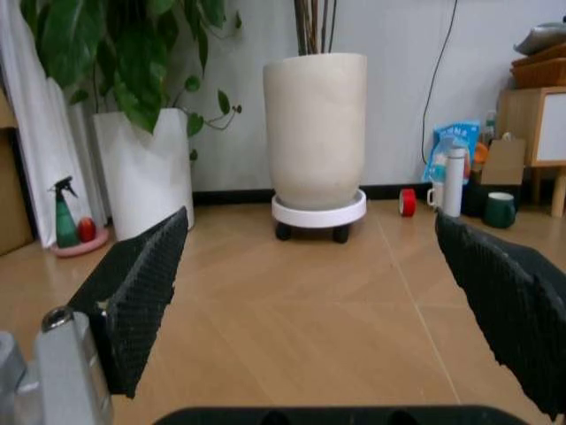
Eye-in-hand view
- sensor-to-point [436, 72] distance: 137 cm
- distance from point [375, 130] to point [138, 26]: 110 cm
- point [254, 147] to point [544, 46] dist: 129 cm
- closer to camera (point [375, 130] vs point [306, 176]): Point [306, 176]
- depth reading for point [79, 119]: 127 cm
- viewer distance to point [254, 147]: 157 cm
